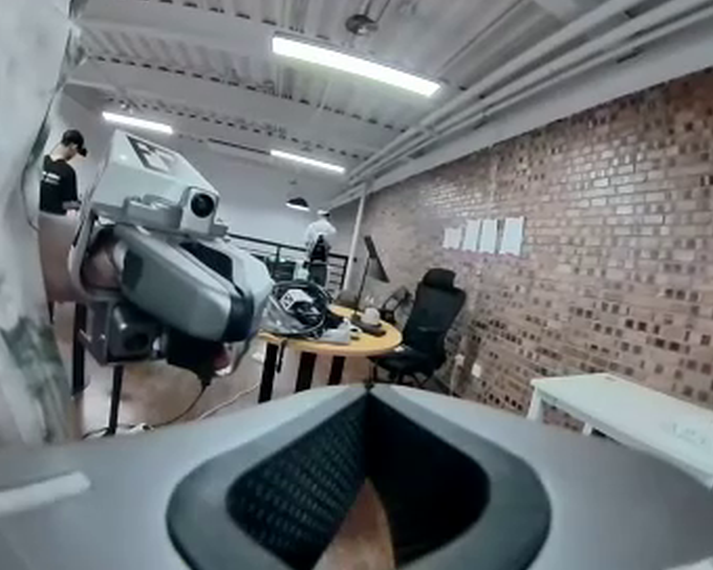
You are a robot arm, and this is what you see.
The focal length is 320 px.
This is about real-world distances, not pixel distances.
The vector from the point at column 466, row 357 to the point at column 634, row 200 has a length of 1.7 metres.
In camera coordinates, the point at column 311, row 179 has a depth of 4.6 metres.
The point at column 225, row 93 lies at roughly 3.4 metres from the camera.
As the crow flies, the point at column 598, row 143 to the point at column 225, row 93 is 4.0 metres.
